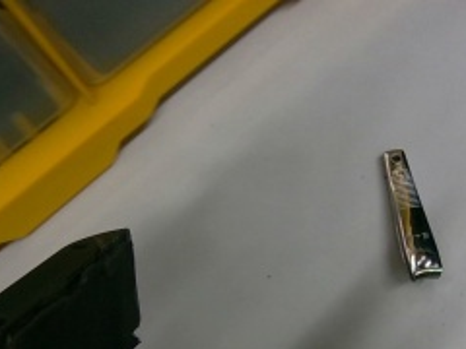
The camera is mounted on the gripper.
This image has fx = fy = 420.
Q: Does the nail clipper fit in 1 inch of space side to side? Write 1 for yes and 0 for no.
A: 1
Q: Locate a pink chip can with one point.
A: can't see any pink chip can
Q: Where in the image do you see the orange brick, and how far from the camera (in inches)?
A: no orange brick in view
